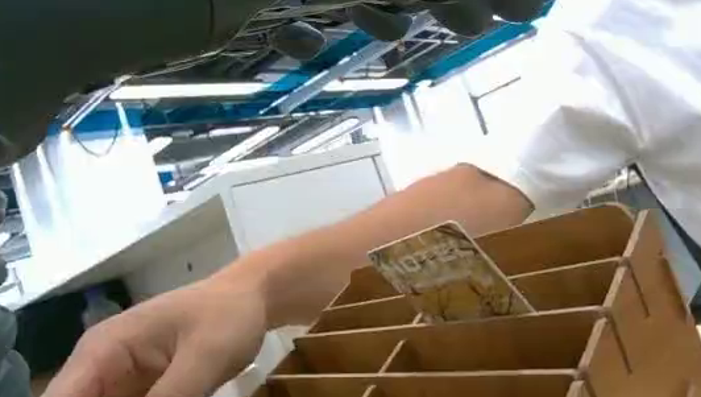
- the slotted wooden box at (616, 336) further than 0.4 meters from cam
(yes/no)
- No
